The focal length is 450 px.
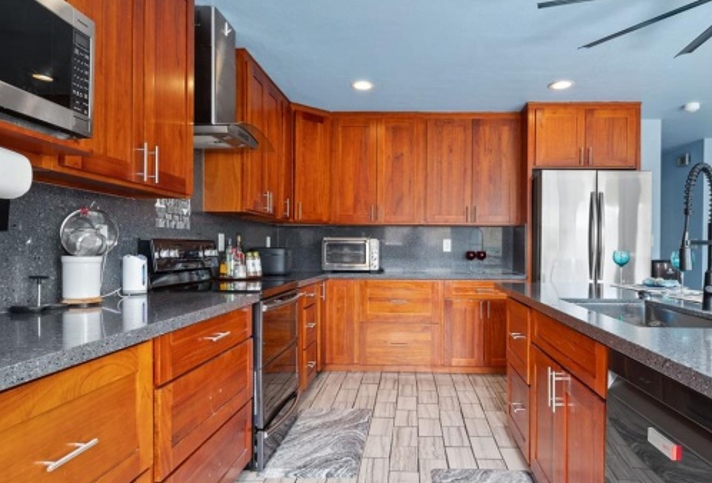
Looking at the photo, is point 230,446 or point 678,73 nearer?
point 230,446

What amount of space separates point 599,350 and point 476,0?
1863 mm

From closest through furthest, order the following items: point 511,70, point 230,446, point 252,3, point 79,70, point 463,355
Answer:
point 79,70
point 230,446
point 252,3
point 511,70
point 463,355

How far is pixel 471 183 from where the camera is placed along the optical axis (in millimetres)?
4188

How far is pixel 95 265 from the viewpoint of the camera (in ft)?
5.69

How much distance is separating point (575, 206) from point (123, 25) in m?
3.36

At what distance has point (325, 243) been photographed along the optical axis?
4.32 metres

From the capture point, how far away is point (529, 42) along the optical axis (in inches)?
106

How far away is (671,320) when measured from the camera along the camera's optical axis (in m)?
1.56

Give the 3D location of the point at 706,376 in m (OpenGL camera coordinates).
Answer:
(0.58, -0.22, -0.69)

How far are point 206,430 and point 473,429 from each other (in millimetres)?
1662

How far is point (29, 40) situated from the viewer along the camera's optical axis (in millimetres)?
1238

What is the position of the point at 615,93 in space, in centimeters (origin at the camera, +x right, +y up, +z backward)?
(216, 122, -358)

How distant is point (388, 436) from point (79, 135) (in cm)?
213

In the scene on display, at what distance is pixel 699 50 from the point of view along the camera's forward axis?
2.79 metres

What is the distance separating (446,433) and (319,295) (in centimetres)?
156

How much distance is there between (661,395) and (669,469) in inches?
5.6

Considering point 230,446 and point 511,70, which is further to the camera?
point 511,70

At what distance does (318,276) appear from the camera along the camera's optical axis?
3.74 metres

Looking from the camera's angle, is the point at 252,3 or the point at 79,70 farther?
the point at 252,3

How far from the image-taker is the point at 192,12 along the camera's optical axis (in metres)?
2.24

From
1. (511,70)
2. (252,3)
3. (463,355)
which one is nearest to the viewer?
(252,3)

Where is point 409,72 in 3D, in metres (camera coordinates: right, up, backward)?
(0.41, 1.23, -3.29)
